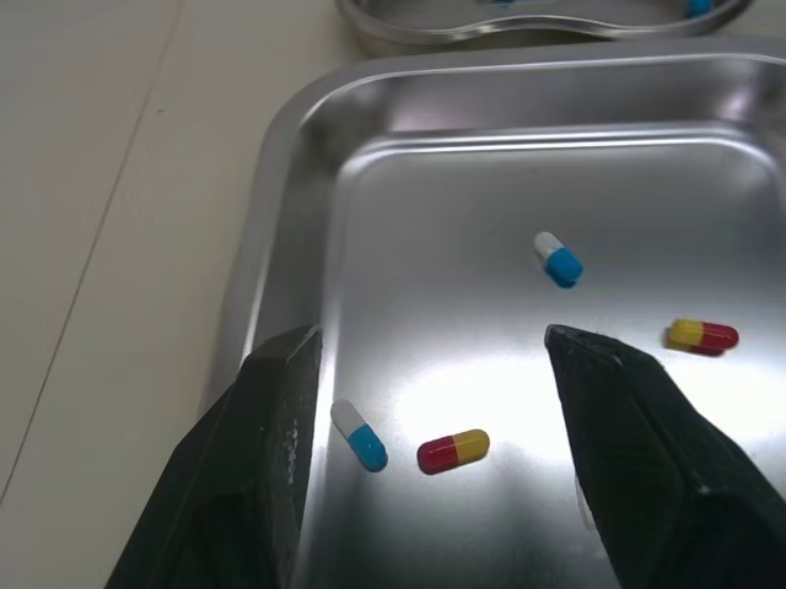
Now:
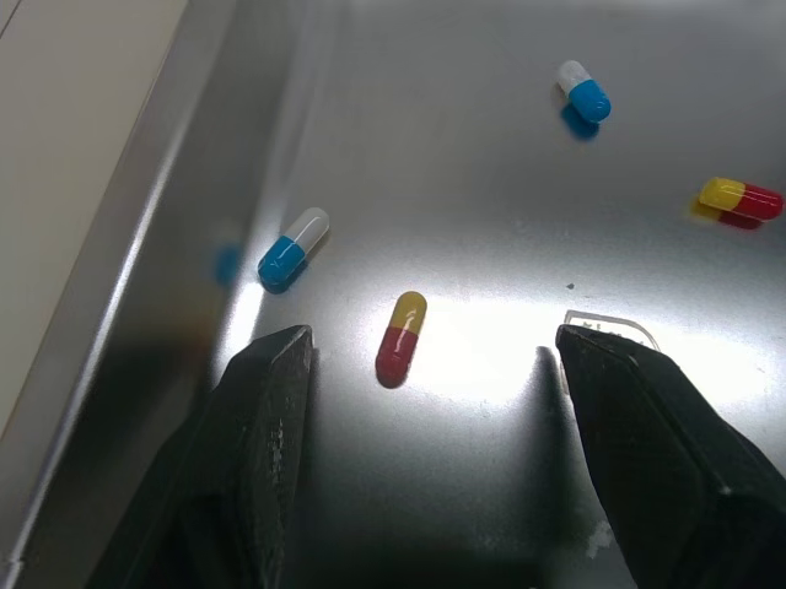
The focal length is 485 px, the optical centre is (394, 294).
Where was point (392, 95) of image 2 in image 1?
[403, 277]
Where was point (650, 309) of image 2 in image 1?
hidden
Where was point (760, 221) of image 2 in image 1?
[723, 350]
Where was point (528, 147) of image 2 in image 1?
[521, 309]
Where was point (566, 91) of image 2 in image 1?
[544, 256]
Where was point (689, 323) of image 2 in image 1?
hidden
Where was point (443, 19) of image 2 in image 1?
[435, 203]
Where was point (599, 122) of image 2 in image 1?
[575, 280]
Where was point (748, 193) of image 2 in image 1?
[707, 330]
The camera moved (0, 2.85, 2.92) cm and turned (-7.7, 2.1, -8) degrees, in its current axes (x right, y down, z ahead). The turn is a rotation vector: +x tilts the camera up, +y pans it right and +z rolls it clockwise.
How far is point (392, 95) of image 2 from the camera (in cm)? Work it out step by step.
Same point in image 1: (403, 277)
Lens distortion: small
With the camera's turn undone = (403, 277) rotated by (7.7, -2.1, 8) degrees = (392, 211)
Parallax in y = 211 - 95 = 116 px
Pixels from centre = 211 - 294 = -83 px
Depth = (focal length * move down - pixels from centre * move ahead) / parallax = (485 * 2.85 - (-83) * 2.92) / 116 = (1382.25 - (-242.36)) / 116 = 1624.61 / 116 = 14.0 cm
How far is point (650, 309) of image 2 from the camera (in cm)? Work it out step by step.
Same point in image 1: hidden, so can't triangulate
Estimated depth ~ 11.2 cm
